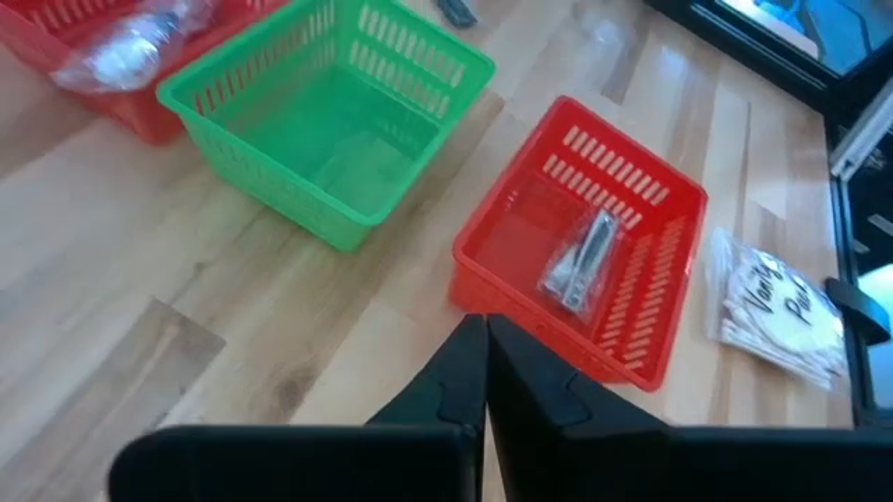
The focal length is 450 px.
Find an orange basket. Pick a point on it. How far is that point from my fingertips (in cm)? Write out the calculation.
Where the fingertips would meet: at (491, 334), depth ≈ 11.0 cm
Orange basket: at (581, 168), depth ≈ 30.6 cm
Ahead = object depth - fingertip depth = 30.6 - 11.0 = 19.6 cm
Right of the fingertips ≈ 7.9 cm
Down from the fingertips ≈ -7.8 cm
Straight-line distance = √(ahead² + right² + down²) = √(19.6² + 7.9² + (-7.8)²) = 22.5 cm
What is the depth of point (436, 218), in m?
0.285
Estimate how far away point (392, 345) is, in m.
0.237
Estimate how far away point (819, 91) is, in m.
0.525
